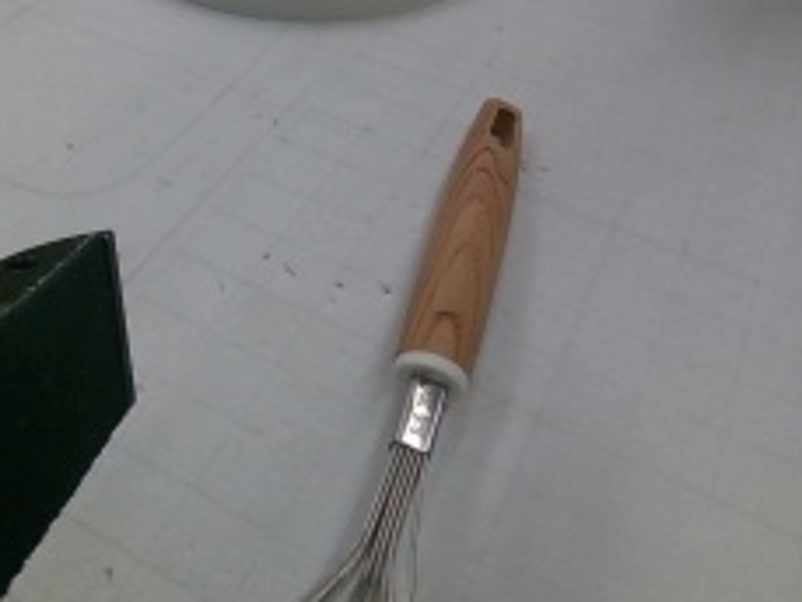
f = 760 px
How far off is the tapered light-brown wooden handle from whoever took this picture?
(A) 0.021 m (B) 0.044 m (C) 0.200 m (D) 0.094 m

C

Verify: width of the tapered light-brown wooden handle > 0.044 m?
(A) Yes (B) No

B

